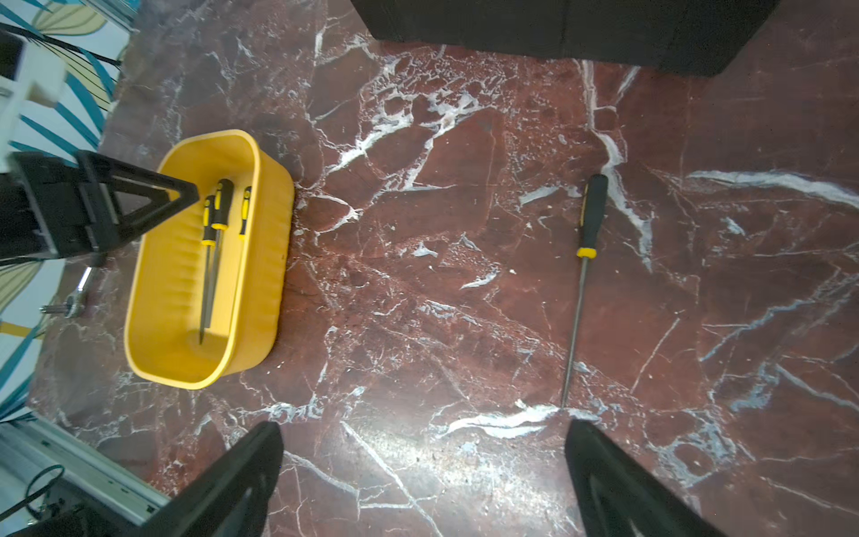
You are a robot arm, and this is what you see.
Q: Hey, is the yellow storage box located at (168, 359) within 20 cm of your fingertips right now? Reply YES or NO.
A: NO
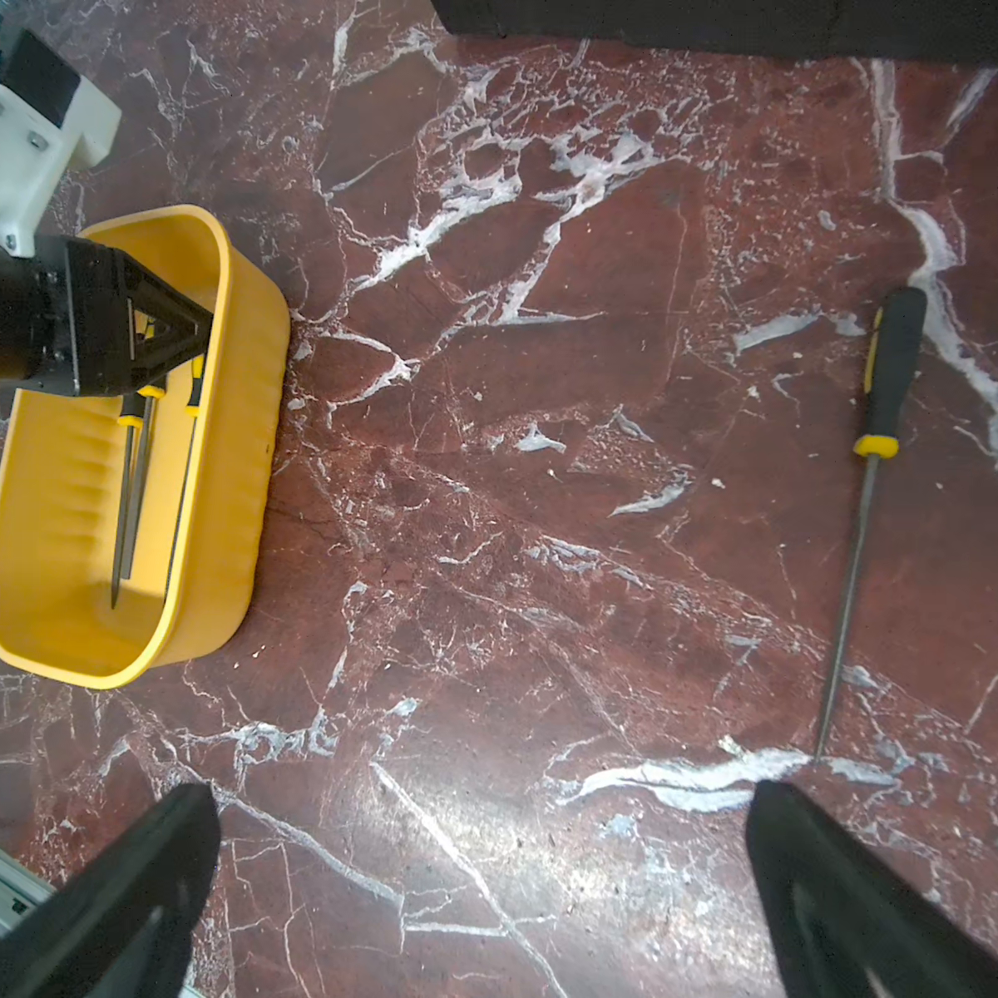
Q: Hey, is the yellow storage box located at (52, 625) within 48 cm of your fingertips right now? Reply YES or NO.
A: YES
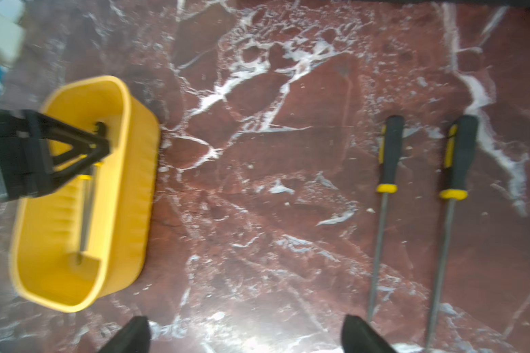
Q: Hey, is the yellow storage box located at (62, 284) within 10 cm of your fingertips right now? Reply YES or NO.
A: NO
